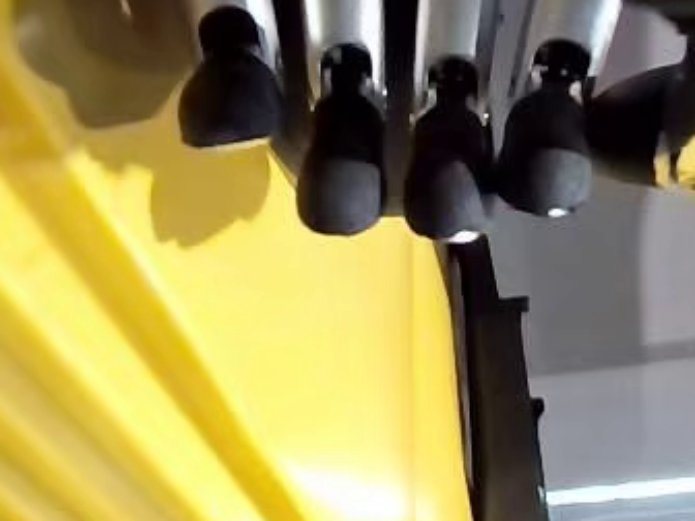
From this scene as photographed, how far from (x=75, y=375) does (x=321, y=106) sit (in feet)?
0.165

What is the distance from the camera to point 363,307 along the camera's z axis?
0.604ft

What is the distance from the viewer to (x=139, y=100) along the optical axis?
8.6cm

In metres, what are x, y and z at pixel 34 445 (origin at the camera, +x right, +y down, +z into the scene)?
(-0.033, 0.019, 0.069)

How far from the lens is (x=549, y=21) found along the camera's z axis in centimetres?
8.4

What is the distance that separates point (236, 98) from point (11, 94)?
1.01 inches

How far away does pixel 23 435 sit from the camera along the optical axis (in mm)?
68

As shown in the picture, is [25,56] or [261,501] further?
[261,501]

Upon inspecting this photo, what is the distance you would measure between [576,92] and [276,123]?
0.141 feet

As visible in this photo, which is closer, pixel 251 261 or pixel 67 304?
pixel 67 304

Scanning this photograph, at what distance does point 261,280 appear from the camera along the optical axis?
11.4cm

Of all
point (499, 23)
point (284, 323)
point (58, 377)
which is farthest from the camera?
point (284, 323)

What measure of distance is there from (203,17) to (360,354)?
0.338 feet

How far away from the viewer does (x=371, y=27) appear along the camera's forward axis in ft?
0.302

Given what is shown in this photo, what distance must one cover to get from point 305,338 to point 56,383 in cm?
6.6

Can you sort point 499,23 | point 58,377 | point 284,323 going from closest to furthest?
point 58,377 → point 499,23 → point 284,323

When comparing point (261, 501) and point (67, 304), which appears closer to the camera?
point (67, 304)

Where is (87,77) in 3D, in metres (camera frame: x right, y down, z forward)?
(-0.030, -0.021, 0.077)

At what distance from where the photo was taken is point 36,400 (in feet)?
0.219

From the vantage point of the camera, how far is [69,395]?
6.7 centimetres

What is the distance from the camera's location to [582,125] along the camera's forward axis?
0.298 feet

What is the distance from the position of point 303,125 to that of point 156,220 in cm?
3.5

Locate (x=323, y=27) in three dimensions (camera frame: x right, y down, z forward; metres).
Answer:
(-0.003, -0.033, 0.092)
